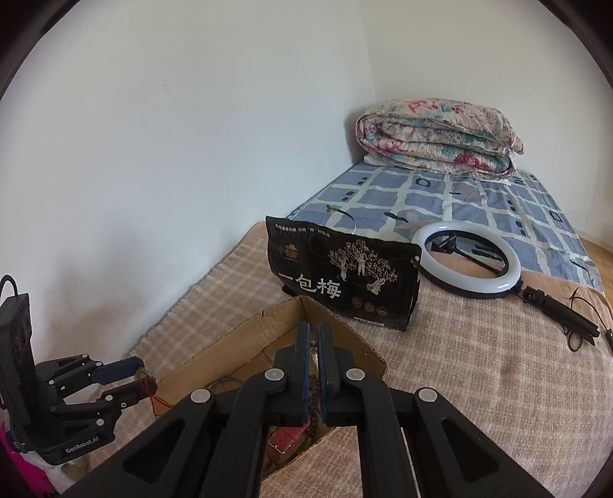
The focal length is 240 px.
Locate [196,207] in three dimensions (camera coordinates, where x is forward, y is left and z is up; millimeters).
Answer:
(454, 240, 127)

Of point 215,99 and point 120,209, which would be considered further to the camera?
point 215,99

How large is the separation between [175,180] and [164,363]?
1.135 ft

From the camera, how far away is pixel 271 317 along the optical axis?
1.059 ft

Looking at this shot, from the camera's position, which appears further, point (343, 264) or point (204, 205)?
point (204, 205)

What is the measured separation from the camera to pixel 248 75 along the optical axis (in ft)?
1.43

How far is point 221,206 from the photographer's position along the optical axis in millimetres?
510

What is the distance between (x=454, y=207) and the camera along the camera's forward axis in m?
0.60

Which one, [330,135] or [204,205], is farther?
[330,135]

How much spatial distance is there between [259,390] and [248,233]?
0.55 meters

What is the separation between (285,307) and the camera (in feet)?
1.07

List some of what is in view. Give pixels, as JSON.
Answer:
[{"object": "white ring light", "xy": [471, 260]}]

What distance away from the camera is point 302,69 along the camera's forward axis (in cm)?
58.5

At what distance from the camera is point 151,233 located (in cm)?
37.8

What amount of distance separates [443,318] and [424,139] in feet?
2.67

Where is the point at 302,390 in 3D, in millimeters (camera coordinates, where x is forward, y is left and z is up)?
(74, 2, -43)

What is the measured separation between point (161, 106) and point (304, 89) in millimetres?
508

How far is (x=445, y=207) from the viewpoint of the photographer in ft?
1.99
